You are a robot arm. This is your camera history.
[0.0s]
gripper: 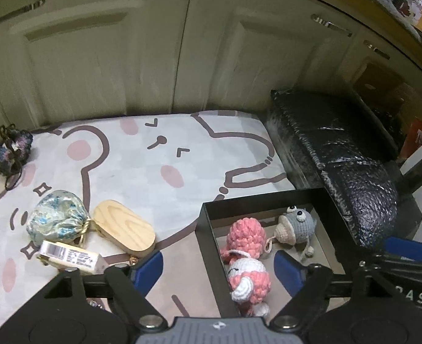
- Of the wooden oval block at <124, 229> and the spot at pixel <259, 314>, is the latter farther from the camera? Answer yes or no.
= no
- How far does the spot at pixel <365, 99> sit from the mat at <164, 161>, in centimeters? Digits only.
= 55.3
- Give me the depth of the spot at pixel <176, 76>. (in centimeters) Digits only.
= 39.0
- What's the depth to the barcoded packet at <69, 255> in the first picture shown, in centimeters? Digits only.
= 20.0
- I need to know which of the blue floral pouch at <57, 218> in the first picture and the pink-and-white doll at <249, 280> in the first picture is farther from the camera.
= blue floral pouch
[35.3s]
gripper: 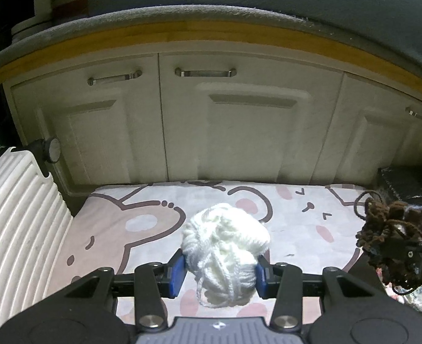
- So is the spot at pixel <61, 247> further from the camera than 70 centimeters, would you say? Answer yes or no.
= no
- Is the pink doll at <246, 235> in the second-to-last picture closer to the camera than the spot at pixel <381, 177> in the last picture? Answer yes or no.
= yes
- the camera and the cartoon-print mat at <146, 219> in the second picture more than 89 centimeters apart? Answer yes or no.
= no
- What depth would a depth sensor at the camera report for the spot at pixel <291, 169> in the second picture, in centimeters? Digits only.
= 51.9
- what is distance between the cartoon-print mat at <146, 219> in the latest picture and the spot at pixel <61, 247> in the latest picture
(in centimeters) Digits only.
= 19.3
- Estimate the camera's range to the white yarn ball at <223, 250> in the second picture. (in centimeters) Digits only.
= 11.9
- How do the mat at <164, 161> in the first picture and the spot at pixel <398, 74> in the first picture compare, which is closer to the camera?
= mat at <164, 161> in the first picture
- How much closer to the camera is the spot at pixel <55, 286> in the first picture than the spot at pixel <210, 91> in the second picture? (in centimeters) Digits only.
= 33.5
